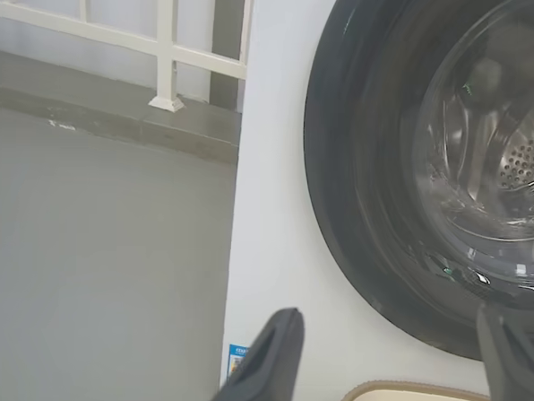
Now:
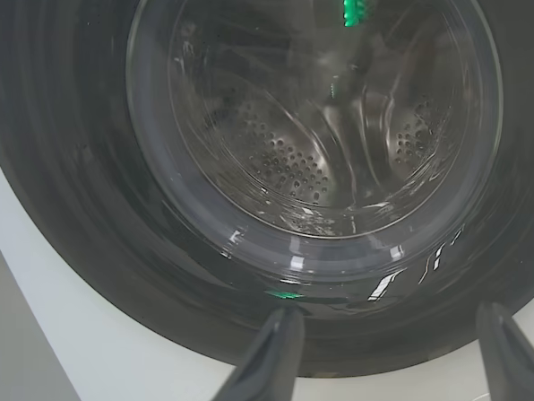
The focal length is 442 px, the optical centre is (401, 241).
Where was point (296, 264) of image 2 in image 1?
[469, 253]
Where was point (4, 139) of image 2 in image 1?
[323, 81]
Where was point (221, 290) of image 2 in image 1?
[417, 260]
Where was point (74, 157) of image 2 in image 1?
[368, 115]
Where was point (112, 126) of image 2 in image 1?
[404, 97]
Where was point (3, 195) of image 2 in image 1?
[270, 121]
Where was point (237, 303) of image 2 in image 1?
[425, 275]
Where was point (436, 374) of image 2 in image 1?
hidden
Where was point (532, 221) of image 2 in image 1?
out of view
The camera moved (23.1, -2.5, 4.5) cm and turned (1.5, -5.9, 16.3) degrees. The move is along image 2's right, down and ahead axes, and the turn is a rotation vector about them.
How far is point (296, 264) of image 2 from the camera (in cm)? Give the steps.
Same point in image 1: (469, 253)
Lens distortion: small
Corrected for the turn = (469, 253) rotated by (-1.5, 5.9, -16.3) degrees = (518, 238)
Parallax in x = 518 − 296 = 222 px
Pixels from centre = 518 − 401 = 117 px
Depth = (focal length × move right − pixels from centre × move ahead) / parallax = (442 × 23.1 − 117 × 4.5) / 222 = (10210.2 − 526.5) / 222 = 9683.7 / 222 = 43.6 cm
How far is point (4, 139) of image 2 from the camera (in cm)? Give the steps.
Same point in image 1: (323, 81)
Lens distortion: too large to triangulate
Estimated depth ≈ 31.1 cm
